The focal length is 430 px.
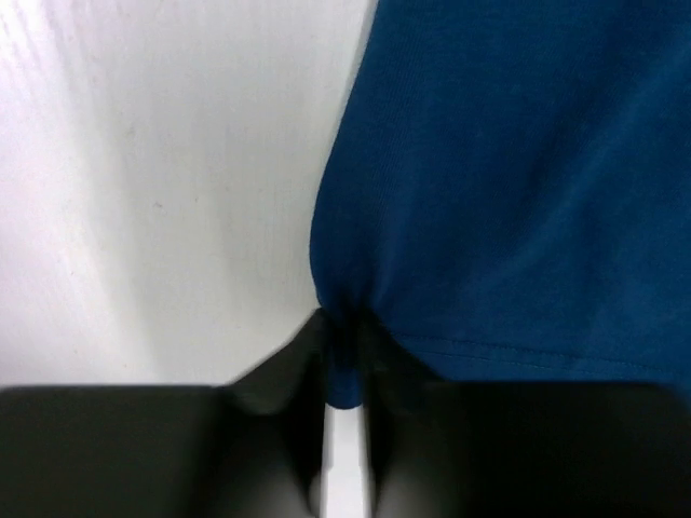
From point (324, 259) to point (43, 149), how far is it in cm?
8.4

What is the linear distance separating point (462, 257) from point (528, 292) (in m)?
0.03

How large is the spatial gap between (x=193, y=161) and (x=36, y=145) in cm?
4.3

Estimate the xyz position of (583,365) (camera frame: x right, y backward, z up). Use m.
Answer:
(0.091, -0.159, -0.041)

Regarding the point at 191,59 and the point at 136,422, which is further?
the point at 191,59

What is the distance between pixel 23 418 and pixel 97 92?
0.10m

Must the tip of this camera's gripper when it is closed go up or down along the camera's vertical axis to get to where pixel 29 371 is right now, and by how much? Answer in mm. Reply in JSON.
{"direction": "down", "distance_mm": 29}

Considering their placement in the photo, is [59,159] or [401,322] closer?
[59,159]

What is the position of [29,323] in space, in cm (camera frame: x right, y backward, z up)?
(-12.0, -16.2, -2.5)

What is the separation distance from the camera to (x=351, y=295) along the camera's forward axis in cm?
14.0

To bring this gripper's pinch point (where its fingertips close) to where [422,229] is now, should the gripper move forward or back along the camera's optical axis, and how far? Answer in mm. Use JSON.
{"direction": "back", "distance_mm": 24}

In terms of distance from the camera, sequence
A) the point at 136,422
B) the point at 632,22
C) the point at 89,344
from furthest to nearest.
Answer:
the point at 89,344 > the point at 632,22 > the point at 136,422

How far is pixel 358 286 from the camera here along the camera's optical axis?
138 mm

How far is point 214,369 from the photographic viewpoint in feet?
0.57

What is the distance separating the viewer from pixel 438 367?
0.530ft

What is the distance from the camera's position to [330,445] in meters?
0.21

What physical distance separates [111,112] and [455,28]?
86 millimetres

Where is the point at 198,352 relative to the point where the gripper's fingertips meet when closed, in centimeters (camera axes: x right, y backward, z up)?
(-5.7, -1.8, -1.7)

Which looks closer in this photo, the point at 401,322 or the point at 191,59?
the point at 191,59

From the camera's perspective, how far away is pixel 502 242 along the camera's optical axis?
0.409 ft

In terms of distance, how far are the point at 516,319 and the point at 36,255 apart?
0.537ft

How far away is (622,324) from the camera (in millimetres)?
144

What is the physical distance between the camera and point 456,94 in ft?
0.33

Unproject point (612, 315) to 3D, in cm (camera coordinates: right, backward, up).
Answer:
(9.1, -14.1, -2.0)

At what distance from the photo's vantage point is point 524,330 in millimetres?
150

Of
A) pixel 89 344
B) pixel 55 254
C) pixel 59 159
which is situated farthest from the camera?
pixel 89 344

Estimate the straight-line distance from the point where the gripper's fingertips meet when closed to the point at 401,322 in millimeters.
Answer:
21
